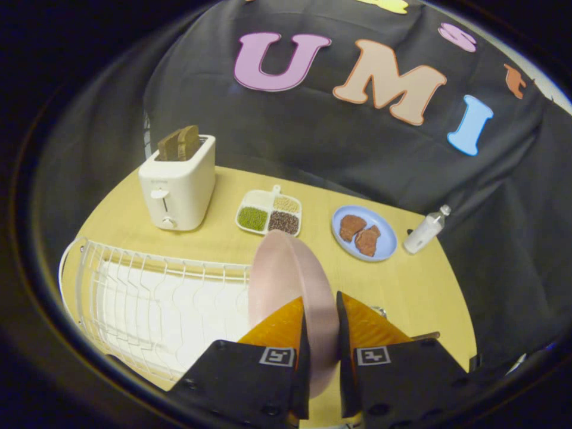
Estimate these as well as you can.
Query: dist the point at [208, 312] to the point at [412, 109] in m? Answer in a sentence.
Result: The distance from the point at [208, 312] to the point at [412, 109] is 0.864 meters.
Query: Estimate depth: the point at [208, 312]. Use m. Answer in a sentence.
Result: The range from the camera to the point at [208, 312] is 0.276 meters.
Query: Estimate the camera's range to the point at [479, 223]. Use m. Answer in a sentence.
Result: The distance from the camera to the point at [479, 223] is 0.605 meters.
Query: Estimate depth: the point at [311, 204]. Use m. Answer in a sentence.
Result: The camera sees the point at [311, 204] at a depth of 0.561 meters.
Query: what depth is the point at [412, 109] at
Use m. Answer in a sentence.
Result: The point at [412, 109] sits 0.482 meters from the camera.
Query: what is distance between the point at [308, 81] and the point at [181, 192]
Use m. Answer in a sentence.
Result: The real-world distance between the point at [308, 81] and the point at [181, 192] is approximately 0.544 meters.
